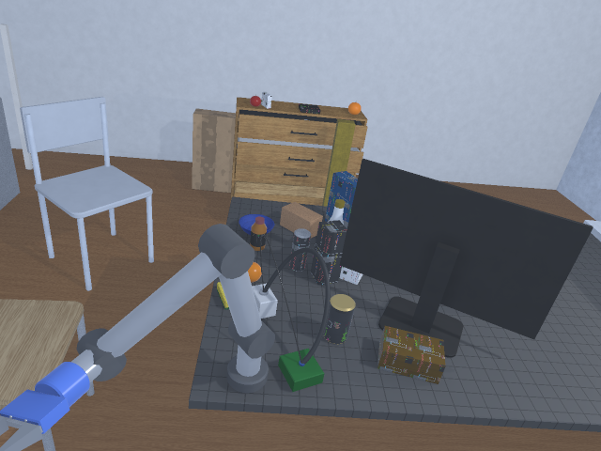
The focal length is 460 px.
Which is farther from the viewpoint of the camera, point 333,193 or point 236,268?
point 333,193

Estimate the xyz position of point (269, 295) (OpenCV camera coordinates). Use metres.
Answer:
(-0.086, 0.192, 1.257)

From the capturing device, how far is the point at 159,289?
86.7 centimetres

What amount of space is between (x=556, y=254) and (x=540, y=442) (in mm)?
1279

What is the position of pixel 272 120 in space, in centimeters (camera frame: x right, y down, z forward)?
(-16.5, -62.2, 272.2)

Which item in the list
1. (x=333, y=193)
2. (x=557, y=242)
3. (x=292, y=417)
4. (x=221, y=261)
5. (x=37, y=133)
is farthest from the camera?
(x=37, y=133)

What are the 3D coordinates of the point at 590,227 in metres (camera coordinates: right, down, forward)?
(0.640, 0.005, 1.012)

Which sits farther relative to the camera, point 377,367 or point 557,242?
point 377,367

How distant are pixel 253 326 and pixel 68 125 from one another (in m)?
1.896

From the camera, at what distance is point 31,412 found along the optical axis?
30.36 inches

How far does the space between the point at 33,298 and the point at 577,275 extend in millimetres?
2416

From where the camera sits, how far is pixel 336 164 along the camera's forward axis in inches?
106.66

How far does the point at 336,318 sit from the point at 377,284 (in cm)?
34.2

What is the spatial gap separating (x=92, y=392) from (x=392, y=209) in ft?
4.707

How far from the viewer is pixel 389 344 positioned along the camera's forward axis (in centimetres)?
114.3

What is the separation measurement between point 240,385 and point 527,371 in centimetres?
76.1

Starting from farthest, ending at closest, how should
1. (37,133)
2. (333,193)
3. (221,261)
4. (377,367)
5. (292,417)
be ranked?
1. (37,133)
2. (292,417)
3. (333,193)
4. (377,367)
5. (221,261)

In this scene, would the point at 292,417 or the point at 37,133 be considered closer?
the point at 292,417

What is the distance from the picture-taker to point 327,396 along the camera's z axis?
1.060 m

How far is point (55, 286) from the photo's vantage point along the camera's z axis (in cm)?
236.6

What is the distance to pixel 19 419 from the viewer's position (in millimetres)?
766

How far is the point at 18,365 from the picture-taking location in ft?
4.507

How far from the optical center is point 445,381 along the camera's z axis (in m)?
1.147
